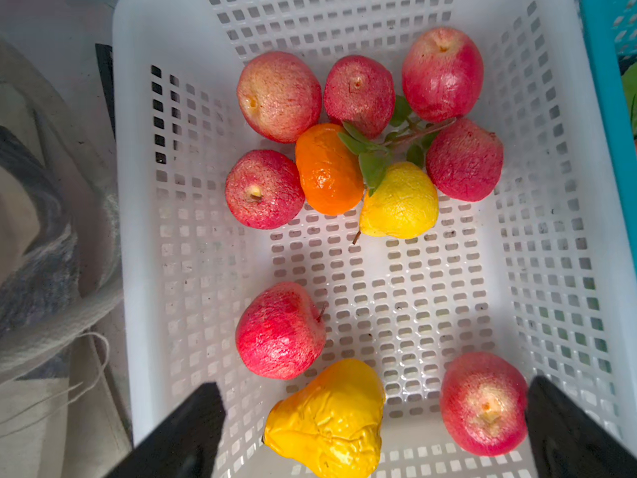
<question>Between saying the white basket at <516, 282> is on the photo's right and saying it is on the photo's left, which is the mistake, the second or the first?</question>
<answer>the second</answer>
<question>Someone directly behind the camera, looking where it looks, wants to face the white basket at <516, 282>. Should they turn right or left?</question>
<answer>right</answer>
